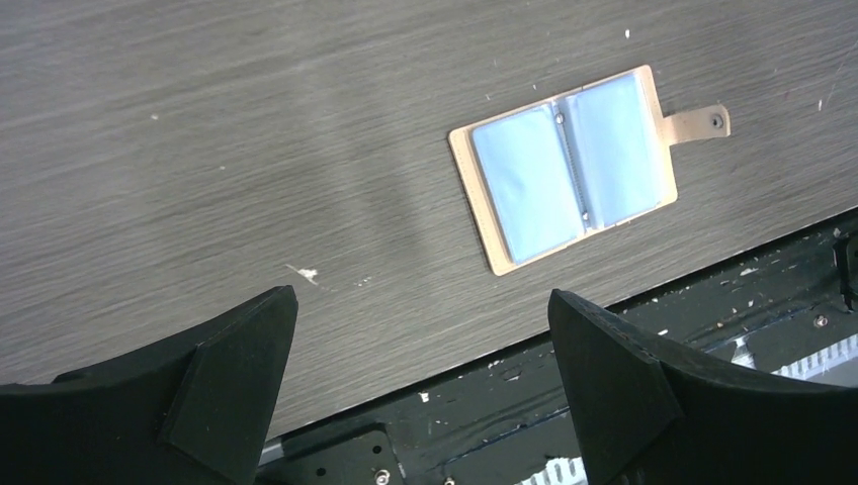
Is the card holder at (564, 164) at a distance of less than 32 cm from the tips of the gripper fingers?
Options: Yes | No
Yes
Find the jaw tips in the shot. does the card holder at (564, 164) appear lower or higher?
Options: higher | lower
higher
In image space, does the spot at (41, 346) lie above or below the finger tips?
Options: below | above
below
